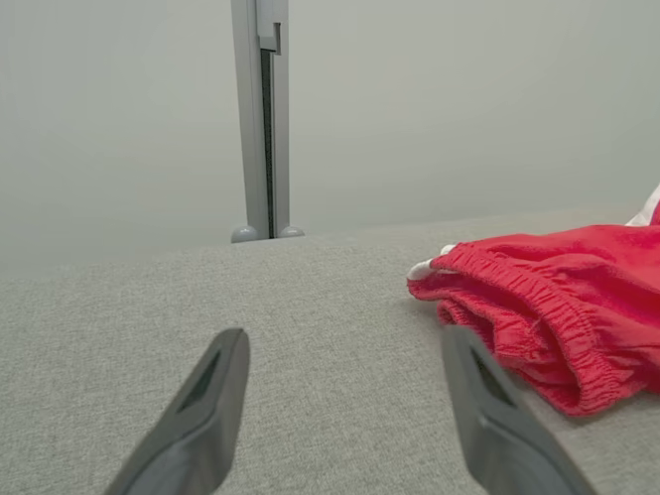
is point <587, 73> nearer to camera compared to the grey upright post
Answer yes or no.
no

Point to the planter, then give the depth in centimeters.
planter not visible

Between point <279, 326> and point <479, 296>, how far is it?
11.1 cm

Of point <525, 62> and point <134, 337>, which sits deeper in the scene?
point <525, 62>

